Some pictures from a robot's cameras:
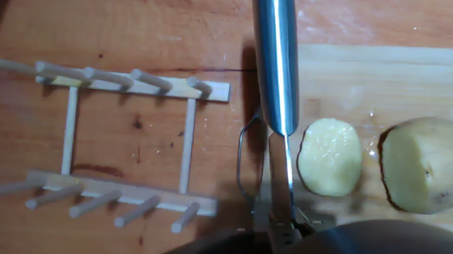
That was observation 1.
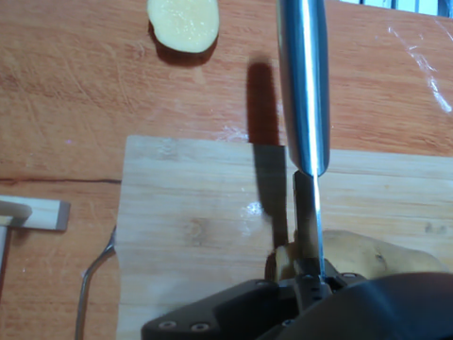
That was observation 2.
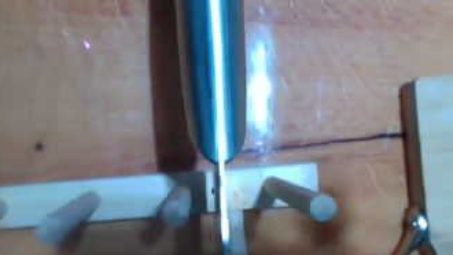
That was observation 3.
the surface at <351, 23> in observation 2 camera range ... 33.8cm
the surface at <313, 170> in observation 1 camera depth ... 37.8cm
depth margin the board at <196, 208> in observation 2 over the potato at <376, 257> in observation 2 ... 5.1cm
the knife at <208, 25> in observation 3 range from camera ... 21.9cm
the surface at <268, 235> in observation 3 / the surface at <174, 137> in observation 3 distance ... 6.6cm
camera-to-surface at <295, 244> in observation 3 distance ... 30.6cm
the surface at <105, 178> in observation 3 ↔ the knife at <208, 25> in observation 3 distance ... 11.4cm
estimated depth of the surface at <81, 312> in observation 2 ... 29.0cm
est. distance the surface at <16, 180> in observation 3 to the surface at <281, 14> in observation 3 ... 15.5cm
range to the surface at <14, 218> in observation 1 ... 43.1cm
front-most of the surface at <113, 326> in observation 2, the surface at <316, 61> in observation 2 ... The surface at <316, 61> in observation 2
